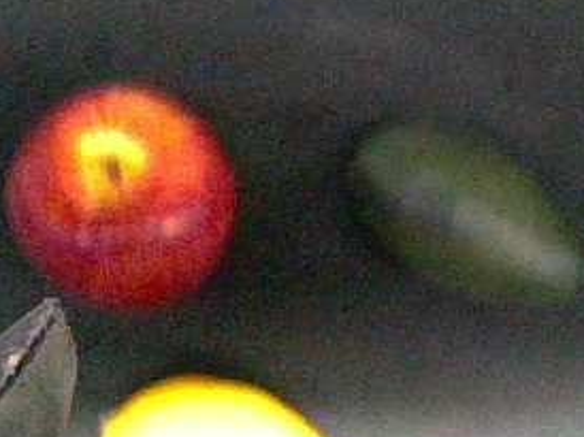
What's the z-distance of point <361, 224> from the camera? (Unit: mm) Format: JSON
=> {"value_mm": 362}
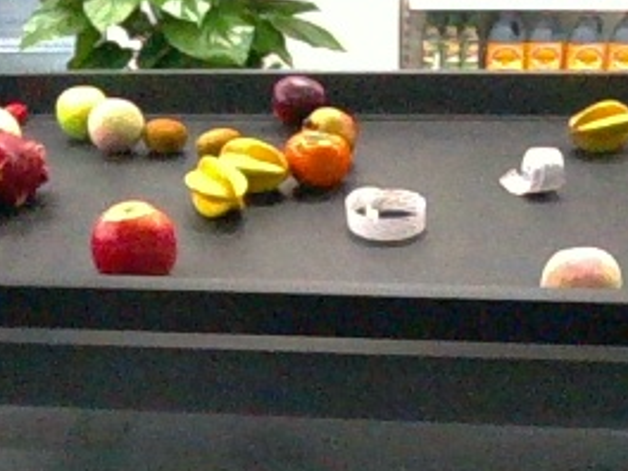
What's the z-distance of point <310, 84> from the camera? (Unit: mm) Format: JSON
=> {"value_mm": 1534}
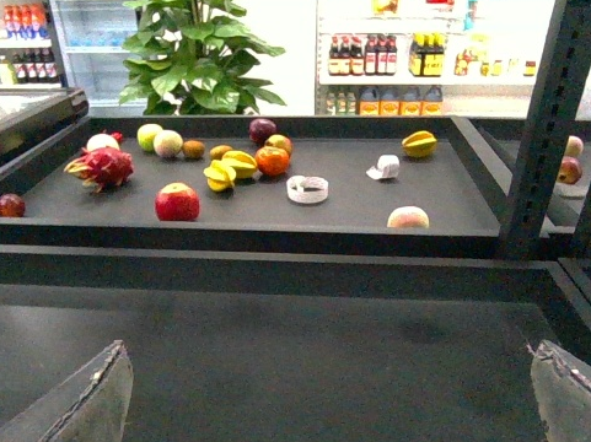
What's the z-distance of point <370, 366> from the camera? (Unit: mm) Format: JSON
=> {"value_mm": 687}
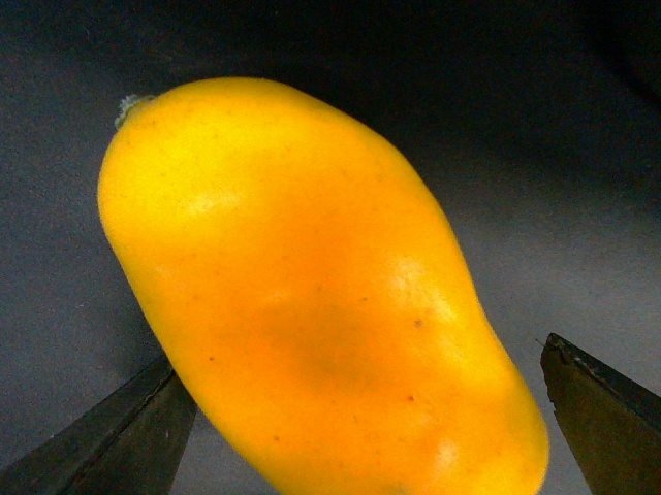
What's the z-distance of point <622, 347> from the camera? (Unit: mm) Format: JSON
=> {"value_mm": 150}
